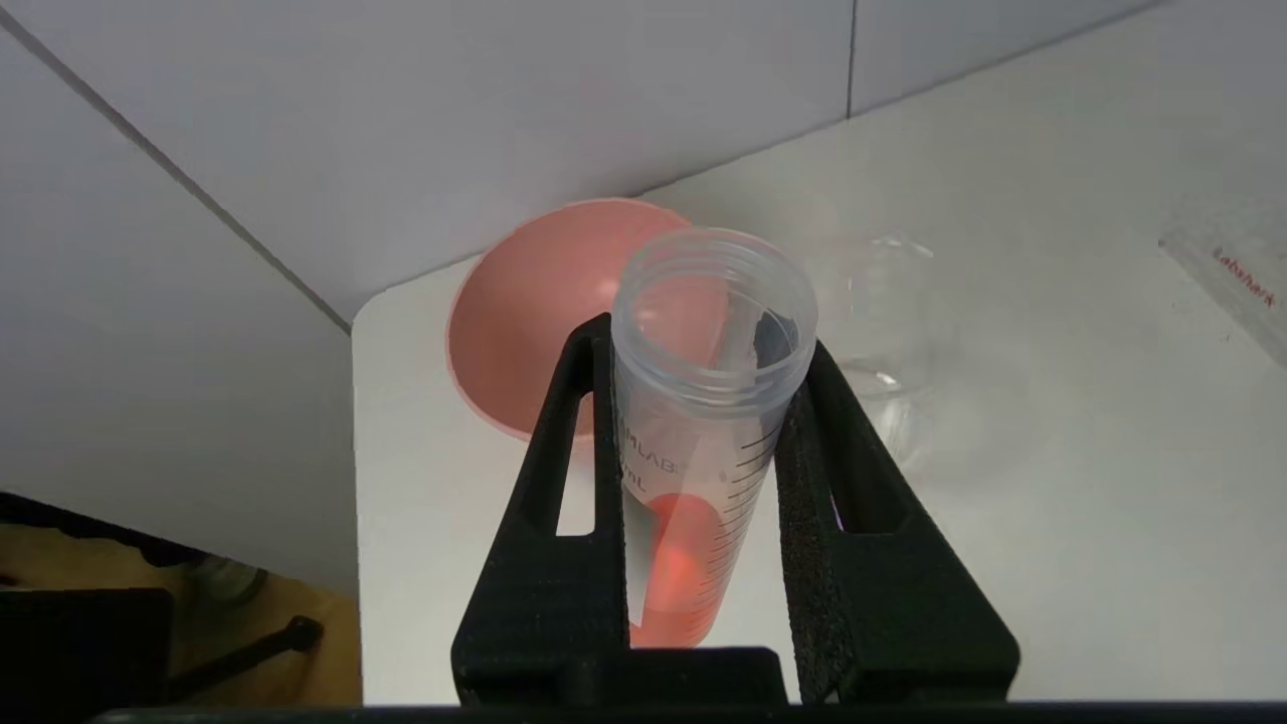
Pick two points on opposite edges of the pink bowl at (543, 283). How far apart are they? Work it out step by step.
Real size ~ 13.9 cm
Edges: (466, 399), (616, 198)
Size in the image = sqrt((616 - 466)**2 + (399 - 198)**2) = 251 px
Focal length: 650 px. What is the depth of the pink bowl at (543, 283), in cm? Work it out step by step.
Depth = focal length * real size / size in the image = 650 * 13.9 / 251 = 36.0 cm
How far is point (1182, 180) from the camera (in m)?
0.378
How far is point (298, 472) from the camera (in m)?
0.684
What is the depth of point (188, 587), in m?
1.260
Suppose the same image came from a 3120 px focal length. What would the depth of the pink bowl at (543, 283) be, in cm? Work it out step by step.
Depth = focal length * real size / size in the image = 3120 * 13.9 / 251 = 172.8 cm
